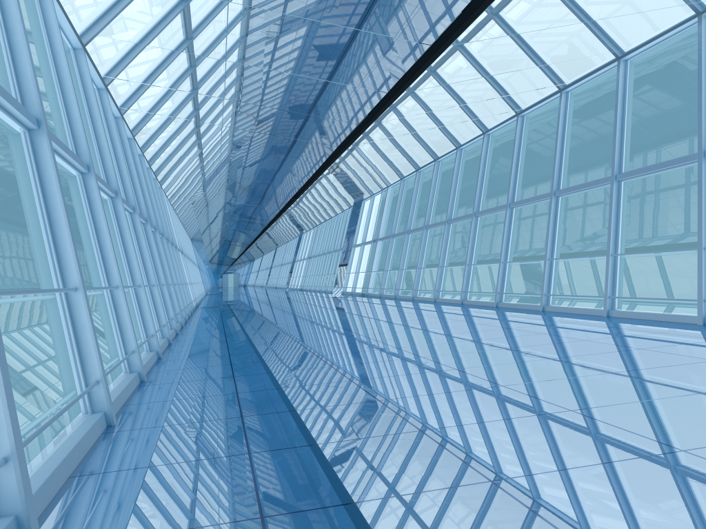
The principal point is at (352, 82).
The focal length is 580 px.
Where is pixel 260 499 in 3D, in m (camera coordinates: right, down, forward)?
(-0.41, 1.83, 2.57)

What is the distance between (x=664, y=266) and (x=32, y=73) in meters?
45.5

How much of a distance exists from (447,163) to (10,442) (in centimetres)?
3808

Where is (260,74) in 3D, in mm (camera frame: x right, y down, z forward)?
(-1435, -135, 9034)

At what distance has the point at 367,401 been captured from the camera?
4373 mm

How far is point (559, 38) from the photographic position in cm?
842

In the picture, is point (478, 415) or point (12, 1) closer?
point (478, 415)

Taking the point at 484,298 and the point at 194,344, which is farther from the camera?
the point at 484,298

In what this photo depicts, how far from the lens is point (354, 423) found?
3739 millimetres

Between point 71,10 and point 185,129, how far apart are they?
566 cm

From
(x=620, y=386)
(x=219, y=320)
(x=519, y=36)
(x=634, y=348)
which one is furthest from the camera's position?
(x=219, y=320)

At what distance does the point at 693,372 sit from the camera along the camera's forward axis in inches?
183

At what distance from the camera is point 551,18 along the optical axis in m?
7.33

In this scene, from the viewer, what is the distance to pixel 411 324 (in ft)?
33.5

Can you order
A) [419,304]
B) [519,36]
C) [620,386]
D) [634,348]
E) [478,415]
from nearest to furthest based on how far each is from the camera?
[478,415], [620,386], [634,348], [519,36], [419,304]

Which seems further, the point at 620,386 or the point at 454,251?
the point at 454,251

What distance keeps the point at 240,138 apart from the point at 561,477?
36.4 ft

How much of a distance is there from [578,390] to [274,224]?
27065 millimetres

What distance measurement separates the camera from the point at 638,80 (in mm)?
47180

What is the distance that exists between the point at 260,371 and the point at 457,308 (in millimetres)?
8410

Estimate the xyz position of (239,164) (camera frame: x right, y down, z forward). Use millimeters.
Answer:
(-3097, 2228, 15941)

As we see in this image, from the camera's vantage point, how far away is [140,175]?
14221 millimetres

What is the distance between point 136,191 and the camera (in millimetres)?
12203
